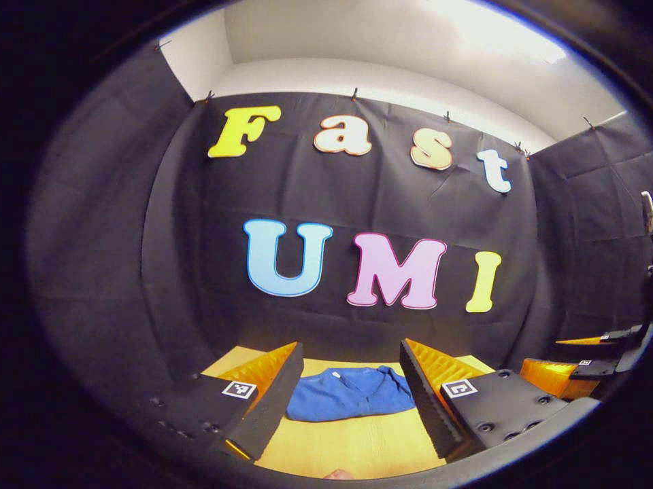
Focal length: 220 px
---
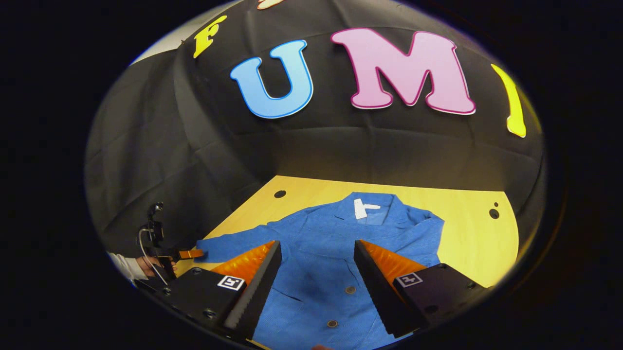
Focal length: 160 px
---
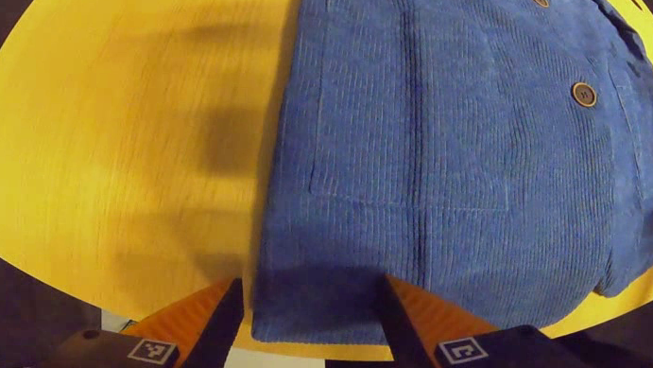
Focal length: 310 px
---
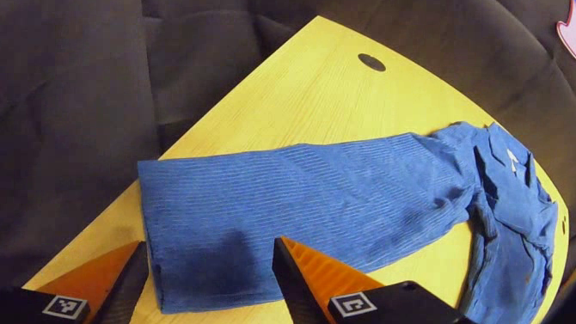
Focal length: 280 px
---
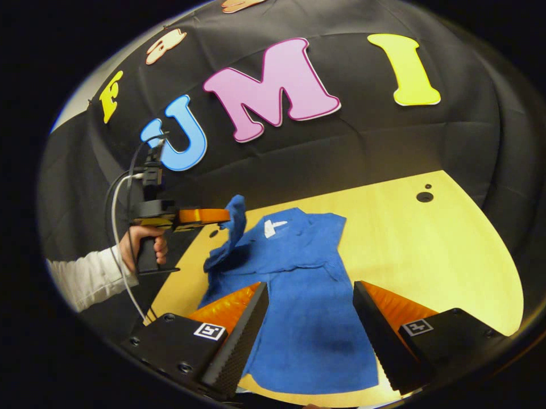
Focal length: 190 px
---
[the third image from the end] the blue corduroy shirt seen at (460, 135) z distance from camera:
15.1 centimeters
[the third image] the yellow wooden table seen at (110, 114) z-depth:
15.9 centimeters
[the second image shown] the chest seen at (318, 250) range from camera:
36.3 centimeters
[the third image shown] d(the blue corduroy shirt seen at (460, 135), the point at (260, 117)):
11.0 centimeters
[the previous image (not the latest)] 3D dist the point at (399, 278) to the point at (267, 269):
12.3 centimeters
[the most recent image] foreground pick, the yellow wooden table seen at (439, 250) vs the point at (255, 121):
the yellow wooden table seen at (439, 250)
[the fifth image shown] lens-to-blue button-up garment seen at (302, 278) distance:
37.3 centimeters
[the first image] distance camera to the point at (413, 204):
77.8 centimeters
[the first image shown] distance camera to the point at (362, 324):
78.1 centimeters
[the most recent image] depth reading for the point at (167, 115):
55.2 centimeters
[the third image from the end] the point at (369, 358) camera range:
14.4 centimeters
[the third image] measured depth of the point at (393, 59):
15.7 centimeters
